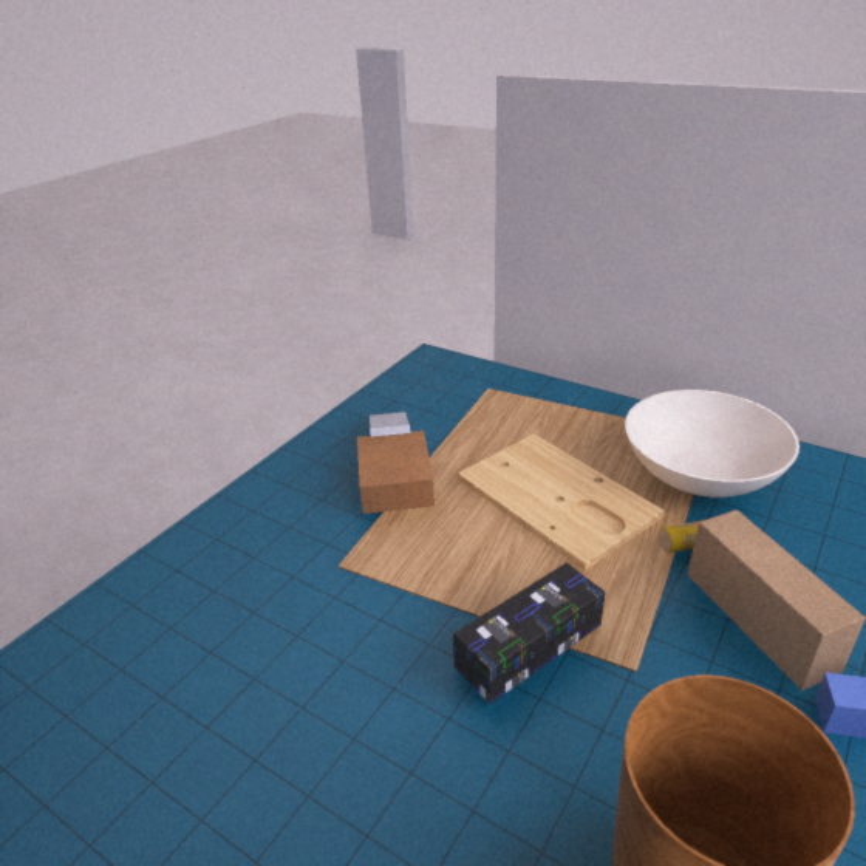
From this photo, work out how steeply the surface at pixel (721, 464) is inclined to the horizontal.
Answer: Approximately 1 deg.
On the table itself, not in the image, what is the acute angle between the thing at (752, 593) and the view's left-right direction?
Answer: Approximately 68 deg.
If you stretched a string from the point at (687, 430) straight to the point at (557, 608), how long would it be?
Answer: Approximately 14.5 inches.
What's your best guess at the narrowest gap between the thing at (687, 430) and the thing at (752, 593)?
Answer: Approximately 2.2 inches.
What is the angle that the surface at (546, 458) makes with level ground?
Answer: Approximately 0 deg.
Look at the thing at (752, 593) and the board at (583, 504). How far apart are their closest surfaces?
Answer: Approximately 2.6 inches.
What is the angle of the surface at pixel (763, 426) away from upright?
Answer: Approximately 28 deg.
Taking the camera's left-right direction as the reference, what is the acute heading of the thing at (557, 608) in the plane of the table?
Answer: Approximately 37 deg.
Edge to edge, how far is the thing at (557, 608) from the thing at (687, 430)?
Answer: Approximately 6.8 inches.
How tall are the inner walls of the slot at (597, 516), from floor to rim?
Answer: Approximately 0.3 inches.
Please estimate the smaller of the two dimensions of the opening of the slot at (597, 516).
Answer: Approximately 1.3 inches.
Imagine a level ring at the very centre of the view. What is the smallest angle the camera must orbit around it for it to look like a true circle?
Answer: Approximately 56 deg.
